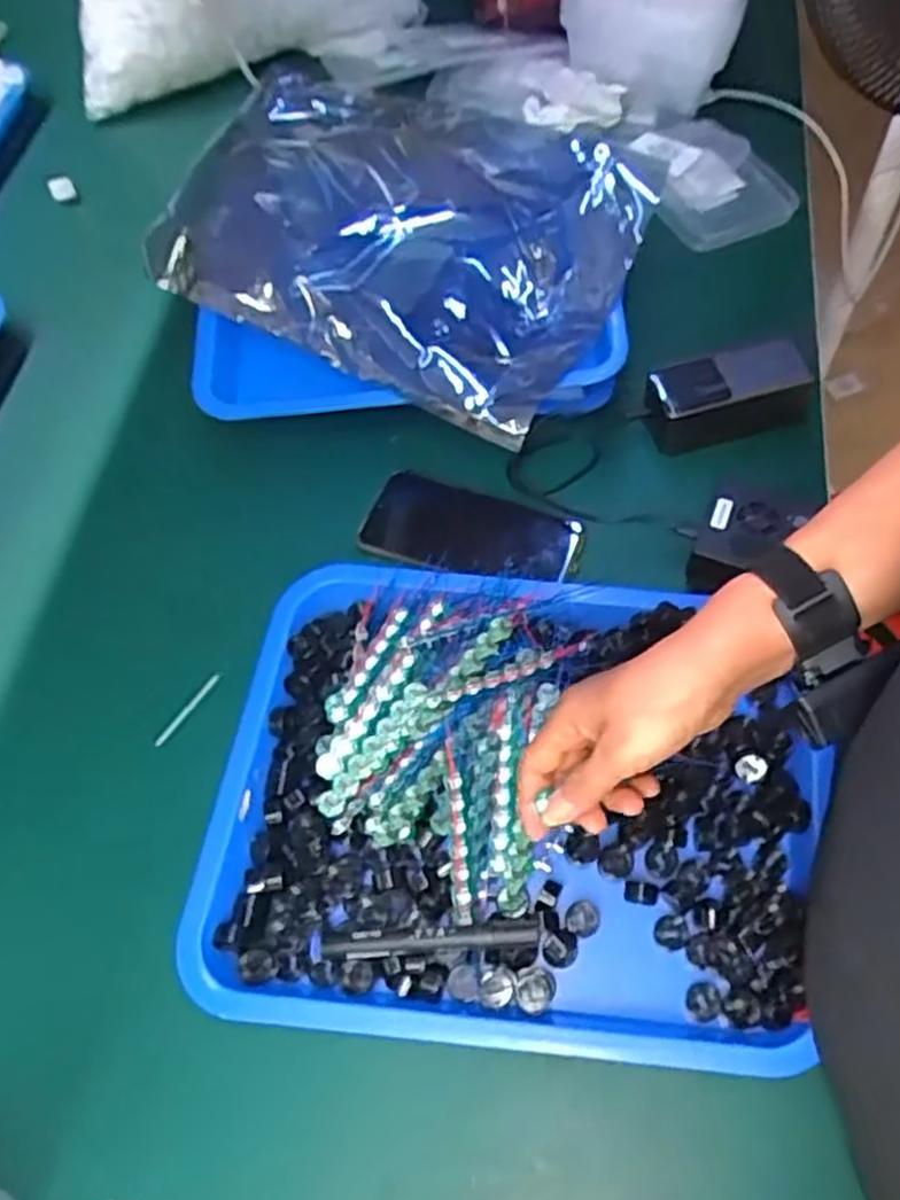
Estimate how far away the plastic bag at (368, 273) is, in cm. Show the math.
Endpoints: (220, 132), (618, 309)
Physical span ≈ 33.8 cm
Span in pixels = √((618 - 220)² + (309 - 132)²) = 436 px
Focal length ≈ 860 px
Depth = focal length · physical span / span in pixels = 860 · 33.8 / 436 = 66.7 cm
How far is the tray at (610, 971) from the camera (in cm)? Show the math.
Endpoints: (206, 826), (821, 826)
Physical span ≈ 38.8 cm
Span in pixels = 821 - 206 = 615 px
Depth = focal length · physical span / span in pixels = 860 · 38.8 / 615 = 54.3 cm
